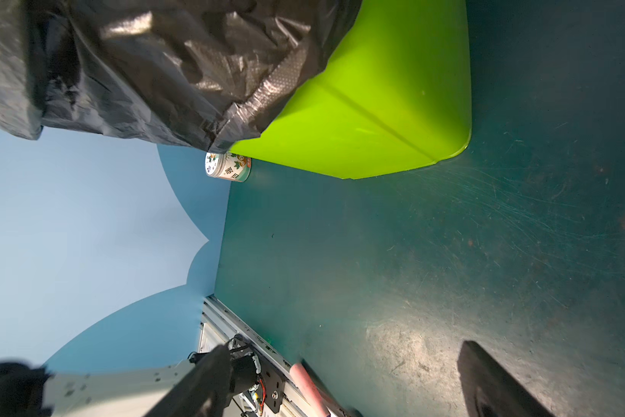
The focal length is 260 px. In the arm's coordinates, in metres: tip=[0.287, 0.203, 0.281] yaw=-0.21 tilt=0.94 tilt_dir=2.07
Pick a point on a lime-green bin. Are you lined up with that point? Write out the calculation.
Lime-green bin: pixel (379, 117)
Going straight down, the gripper lands at: (492, 293)
Gap right in the picture ≈ -0.037 m
Gap up in the picture ≈ 0.148 m
Picture right, in the arm's axes = (cos(yaw), sin(yaw)) = (cos(-0.21), sin(-0.21)) = (0.978, -0.208)
Picture up, in the arm's axes = (-sin(yaw), cos(yaw)) = (0.208, 0.978)
Move = gap right * picture right + gap up * picture up = -0.037 * (0.978, -0.208) + 0.148 * (0.208, 0.978) = (-0.005, 0.152) m
New position = tip + move = (0.287, 0.203) + (-0.005, 0.152) = (0.282, 0.355) m
Distance to move = sqrt((-0.005)^2 + 0.152^2) = 0.152 m
Lined up (within 0.02 m)? 0.152 >= 0.02, so no
